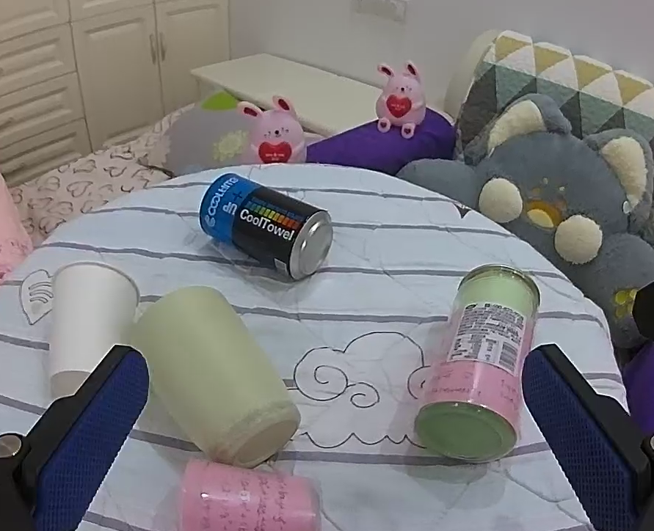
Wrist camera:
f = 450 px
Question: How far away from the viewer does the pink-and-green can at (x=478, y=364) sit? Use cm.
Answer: Its depth is about 25.6 centimetres.

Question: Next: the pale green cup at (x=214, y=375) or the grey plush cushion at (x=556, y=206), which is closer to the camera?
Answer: The pale green cup is nearer.

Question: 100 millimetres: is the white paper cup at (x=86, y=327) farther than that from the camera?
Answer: yes

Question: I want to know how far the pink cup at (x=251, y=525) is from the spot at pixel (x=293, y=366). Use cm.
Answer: 15.0 centimetres or so.

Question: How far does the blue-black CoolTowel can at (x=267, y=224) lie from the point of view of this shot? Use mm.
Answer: 376 millimetres.

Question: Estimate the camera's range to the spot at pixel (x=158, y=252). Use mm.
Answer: Depth: 418 millimetres.

